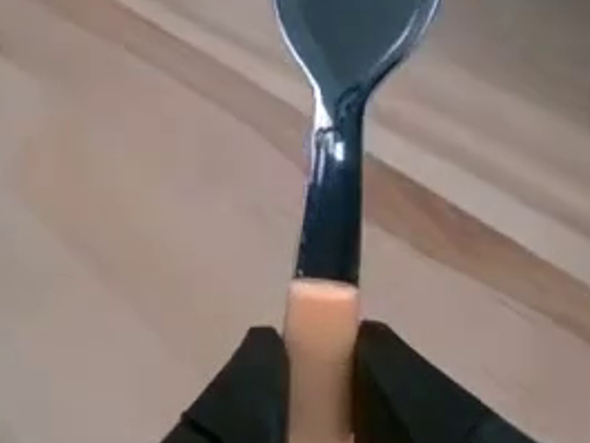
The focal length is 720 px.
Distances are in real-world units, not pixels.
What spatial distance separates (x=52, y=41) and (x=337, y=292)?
21.0 centimetres

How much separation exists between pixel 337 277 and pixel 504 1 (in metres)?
0.104

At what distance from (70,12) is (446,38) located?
0.486 ft

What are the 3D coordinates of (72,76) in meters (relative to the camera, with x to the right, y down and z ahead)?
(-0.083, -0.054, 0.264)

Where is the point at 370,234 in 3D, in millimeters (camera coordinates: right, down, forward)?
(20, 4, 197)

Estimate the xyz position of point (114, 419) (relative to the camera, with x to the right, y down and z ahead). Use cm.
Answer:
(-6.5, 7.2, 25.5)

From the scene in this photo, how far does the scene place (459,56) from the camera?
18.2 centimetres

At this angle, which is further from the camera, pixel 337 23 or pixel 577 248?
pixel 577 248

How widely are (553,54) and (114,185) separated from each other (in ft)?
0.494

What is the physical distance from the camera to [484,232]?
180 millimetres

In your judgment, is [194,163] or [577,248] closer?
[577,248]

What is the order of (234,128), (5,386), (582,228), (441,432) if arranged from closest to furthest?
(441,432) → (582,228) → (234,128) → (5,386)

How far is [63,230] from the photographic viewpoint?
0.269 metres

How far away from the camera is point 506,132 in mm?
176

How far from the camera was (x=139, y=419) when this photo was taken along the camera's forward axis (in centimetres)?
24.8

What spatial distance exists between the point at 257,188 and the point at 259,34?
4.6 centimetres

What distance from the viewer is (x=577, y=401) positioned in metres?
0.169

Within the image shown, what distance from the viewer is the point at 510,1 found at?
175 millimetres

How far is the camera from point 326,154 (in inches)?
4.13

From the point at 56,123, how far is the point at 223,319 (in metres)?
0.106

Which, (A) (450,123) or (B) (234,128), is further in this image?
(B) (234,128)

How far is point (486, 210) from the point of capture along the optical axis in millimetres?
179

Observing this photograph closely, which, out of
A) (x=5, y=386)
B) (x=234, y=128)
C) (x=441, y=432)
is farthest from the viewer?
(x=5, y=386)
